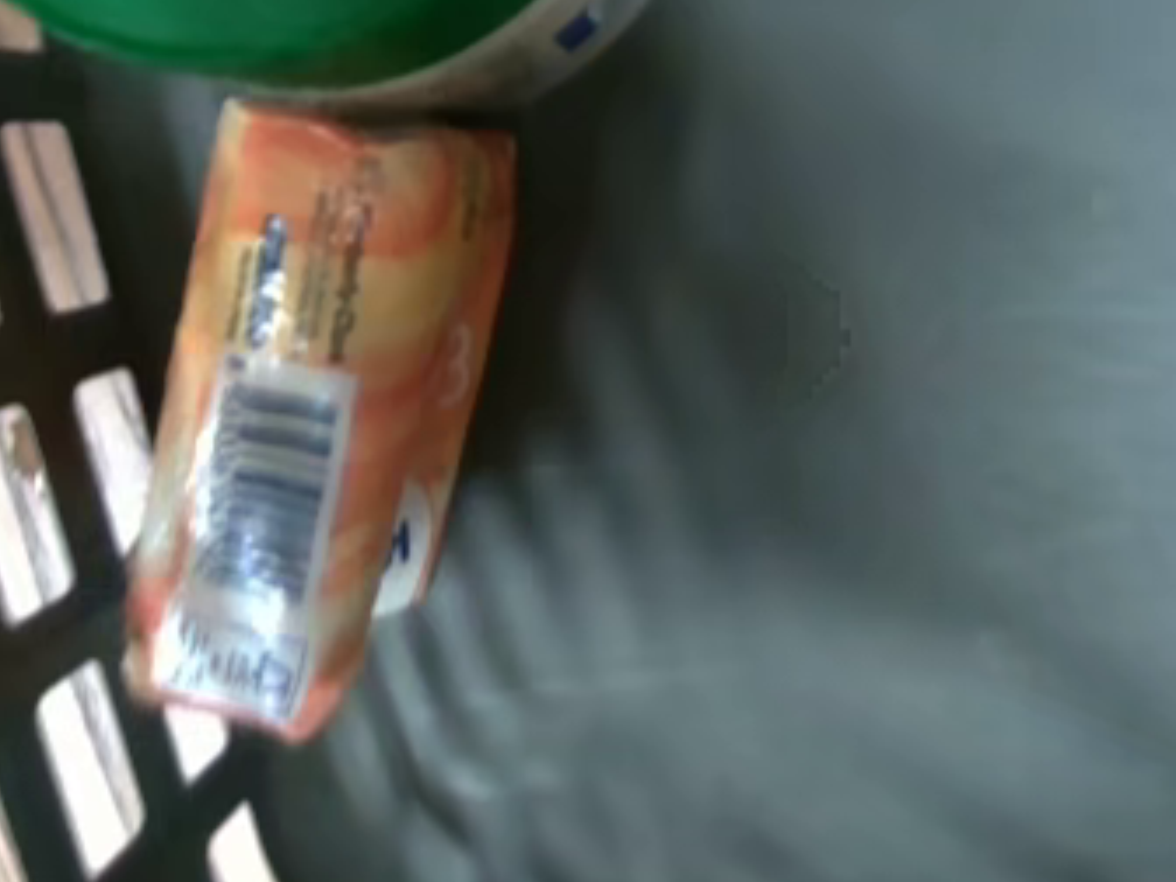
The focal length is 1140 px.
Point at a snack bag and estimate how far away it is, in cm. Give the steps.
Pixel: (348, 260)
Endpoints: (252, 722), (376, 132)
Span in the image = sqrt((376 - 252)^2 + (722 - 132)^2) = 603 px
Real span: about 7.0 cm
Depth = focal length * real span / span in the image = 1140 * 7.0 / 603 = 13.2 cm
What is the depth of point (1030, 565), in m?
0.167
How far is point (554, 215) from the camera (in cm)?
16.8
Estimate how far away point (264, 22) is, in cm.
8.7
